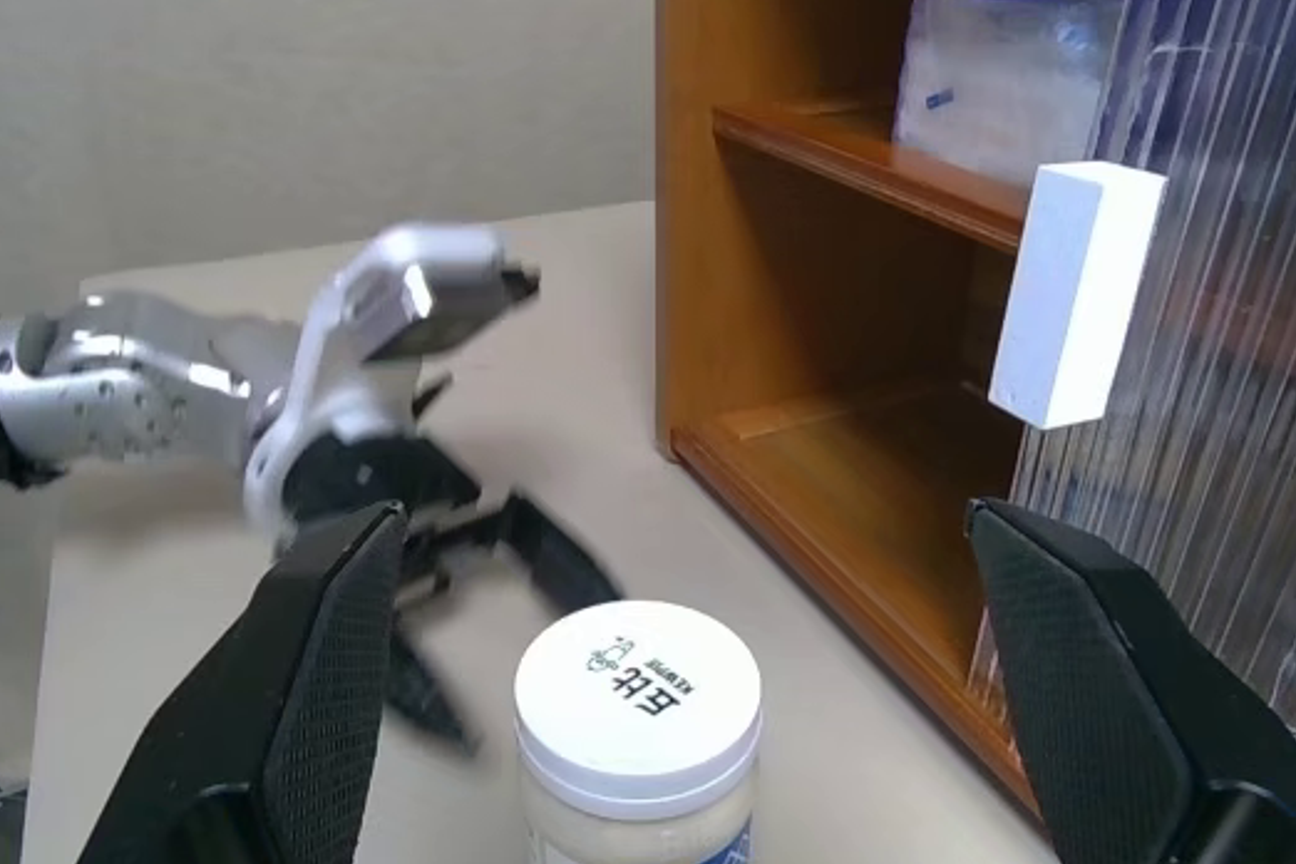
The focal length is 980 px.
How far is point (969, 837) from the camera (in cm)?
29.0
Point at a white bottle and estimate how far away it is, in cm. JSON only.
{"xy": [639, 721], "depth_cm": 20.1}
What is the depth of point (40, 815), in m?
0.29
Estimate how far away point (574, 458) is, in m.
0.48
